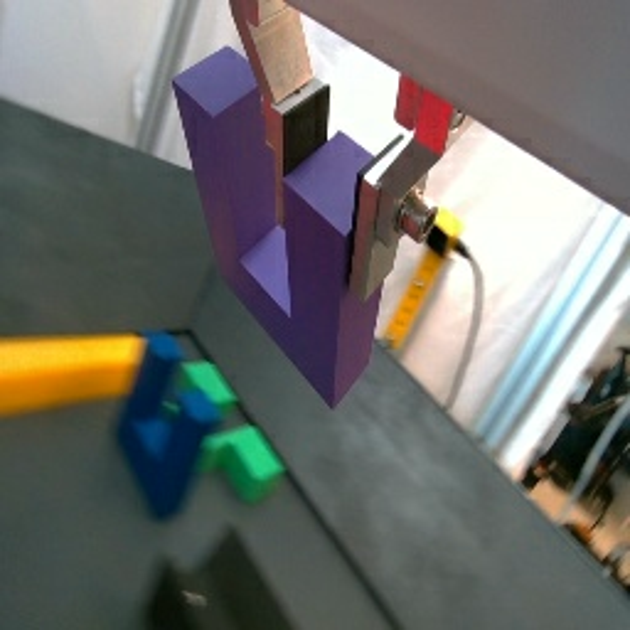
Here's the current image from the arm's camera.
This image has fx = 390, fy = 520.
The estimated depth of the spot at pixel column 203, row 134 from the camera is 17 cm.
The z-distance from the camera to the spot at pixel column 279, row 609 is 34 cm.
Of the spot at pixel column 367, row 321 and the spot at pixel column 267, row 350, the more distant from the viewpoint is the spot at pixel column 267, row 350.
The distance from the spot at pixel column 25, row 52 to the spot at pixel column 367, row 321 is 98 cm.
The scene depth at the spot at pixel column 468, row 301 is 59 cm.
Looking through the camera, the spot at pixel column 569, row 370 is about 51 cm away.
